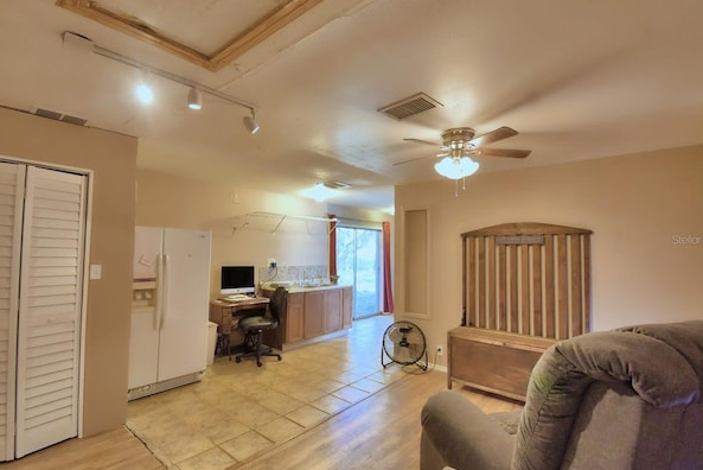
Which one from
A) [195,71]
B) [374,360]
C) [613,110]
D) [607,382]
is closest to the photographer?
[607,382]

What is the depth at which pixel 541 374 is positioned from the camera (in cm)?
107

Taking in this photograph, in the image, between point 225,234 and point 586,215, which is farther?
point 225,234

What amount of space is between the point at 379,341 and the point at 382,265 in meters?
2.51

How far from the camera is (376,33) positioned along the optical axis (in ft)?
4.79

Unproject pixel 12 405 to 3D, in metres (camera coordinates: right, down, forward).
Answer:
(-2.27, 1.14, 2.23)

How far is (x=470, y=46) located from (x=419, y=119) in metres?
0.82

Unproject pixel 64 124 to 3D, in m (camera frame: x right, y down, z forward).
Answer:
(-2.13, -0.82, 2.50)

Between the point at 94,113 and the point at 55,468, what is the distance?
2.38 meters

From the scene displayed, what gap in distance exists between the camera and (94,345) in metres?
2.60

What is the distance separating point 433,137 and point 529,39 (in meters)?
1.27

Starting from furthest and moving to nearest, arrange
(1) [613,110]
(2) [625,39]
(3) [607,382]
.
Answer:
1. (1) [613,110]
2. (2) [625,39]
3. (3) [607,382]

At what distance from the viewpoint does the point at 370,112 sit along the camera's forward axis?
7.43ft

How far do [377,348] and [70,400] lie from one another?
3.66 meters

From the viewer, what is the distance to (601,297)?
3271 mm

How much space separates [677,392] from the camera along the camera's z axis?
0.84 metres

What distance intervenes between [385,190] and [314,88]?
10.7 feet

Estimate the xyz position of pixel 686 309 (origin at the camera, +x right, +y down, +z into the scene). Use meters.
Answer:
(2.78, 0.62, 2.89)

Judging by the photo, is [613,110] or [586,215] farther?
[586,215]

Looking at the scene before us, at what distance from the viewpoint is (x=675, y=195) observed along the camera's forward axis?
2.97 m

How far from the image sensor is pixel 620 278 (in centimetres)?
318

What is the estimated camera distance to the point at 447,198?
4.23m

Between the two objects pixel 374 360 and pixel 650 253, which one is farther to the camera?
pixel 374 360
